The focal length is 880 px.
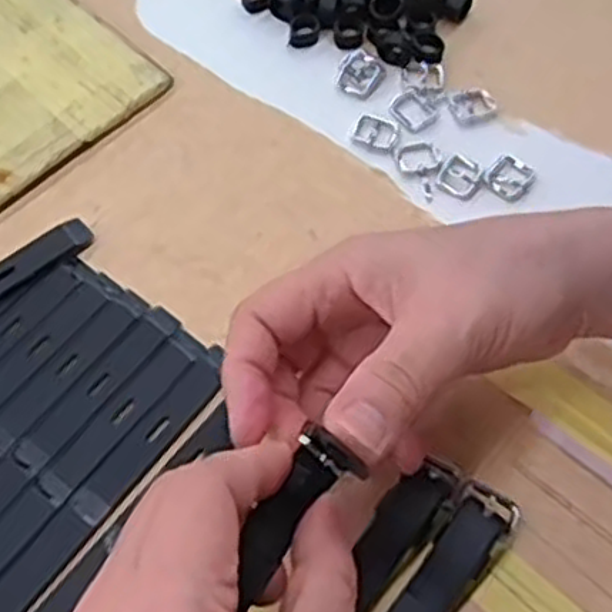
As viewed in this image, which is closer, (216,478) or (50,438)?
(216,478)

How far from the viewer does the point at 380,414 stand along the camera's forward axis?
10.89 inches

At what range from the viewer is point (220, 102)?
17.66 inches

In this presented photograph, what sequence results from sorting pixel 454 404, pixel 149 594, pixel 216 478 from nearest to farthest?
pixel 149 594 < pixel 216 478 < pixel 454 404

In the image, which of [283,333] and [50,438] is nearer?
[283,333]

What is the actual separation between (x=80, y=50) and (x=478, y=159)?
0.712 ft

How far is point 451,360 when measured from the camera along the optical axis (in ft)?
0.956

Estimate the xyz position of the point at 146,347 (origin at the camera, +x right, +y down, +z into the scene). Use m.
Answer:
(-0.069, 0.016, 0.381)

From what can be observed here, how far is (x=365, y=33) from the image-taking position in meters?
0.470

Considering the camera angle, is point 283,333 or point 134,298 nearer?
point 283,333

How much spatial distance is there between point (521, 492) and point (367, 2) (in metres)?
0.263

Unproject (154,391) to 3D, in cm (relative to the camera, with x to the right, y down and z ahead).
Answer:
(-6.3, 3.4, 37.2)

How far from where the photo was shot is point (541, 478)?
36.5 cm

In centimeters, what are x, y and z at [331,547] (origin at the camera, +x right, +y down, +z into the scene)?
(0.7, 6.9, 27.8)

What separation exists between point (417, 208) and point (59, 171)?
0.572 ft

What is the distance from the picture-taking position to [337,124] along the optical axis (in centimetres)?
44.4

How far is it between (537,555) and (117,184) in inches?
9.45

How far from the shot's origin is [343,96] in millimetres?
452

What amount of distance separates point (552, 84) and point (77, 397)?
290 millimetres

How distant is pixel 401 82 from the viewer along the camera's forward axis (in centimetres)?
45.7

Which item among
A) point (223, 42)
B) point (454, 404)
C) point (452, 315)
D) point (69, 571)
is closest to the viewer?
point (452, 315)

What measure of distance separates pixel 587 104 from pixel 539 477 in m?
0.202

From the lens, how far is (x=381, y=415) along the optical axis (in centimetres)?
27.6
